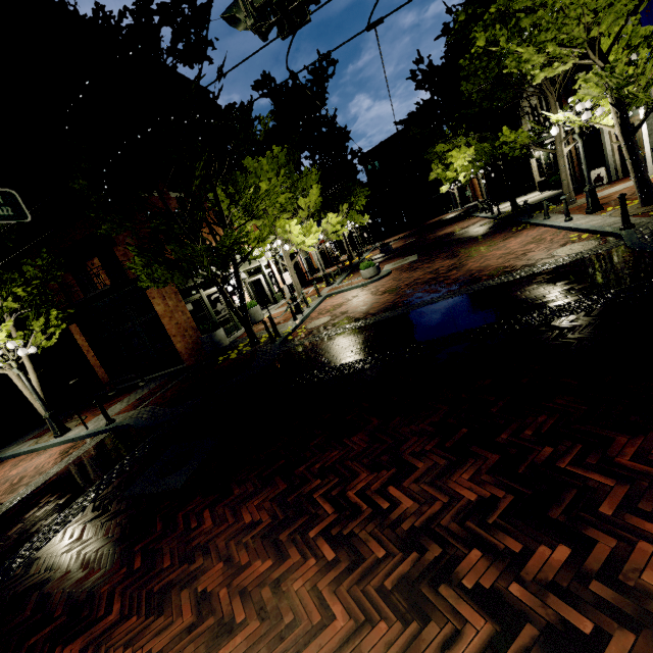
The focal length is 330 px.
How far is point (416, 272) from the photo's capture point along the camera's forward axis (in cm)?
1412

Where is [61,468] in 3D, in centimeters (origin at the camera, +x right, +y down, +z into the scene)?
(-665, 357, 820)

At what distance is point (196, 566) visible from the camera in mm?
3494

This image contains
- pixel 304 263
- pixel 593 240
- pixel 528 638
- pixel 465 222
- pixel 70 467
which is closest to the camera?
pixel 528 638

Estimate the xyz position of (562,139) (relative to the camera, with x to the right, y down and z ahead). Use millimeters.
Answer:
(9687, -7679, 13391)

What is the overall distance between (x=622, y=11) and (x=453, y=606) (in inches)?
464

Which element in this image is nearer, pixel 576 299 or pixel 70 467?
pixel 576 299

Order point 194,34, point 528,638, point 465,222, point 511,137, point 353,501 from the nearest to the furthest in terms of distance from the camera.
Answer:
point 528,638 → point 353,501 → point 194,34 → point 511,137 → point 465,222

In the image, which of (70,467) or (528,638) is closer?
(528,638)

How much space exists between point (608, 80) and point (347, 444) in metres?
9.76

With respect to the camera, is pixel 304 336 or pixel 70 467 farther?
pixel 304 336

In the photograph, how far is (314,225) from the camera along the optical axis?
54.9ft

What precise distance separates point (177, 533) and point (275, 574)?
6.02 ft

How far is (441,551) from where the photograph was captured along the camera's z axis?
2.64 meters

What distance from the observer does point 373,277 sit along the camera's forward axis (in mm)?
16531

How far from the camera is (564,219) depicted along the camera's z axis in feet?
37.2

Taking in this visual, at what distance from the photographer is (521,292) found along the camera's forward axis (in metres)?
7.20

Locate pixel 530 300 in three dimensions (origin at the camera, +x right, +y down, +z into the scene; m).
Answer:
(4.12, -0.53, 6.61)

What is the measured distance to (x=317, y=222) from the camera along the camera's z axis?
23344mm

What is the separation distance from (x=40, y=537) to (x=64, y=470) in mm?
3063

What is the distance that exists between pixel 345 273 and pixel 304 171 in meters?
7.21

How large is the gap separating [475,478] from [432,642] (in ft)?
4.65

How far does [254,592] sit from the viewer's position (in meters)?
2.95
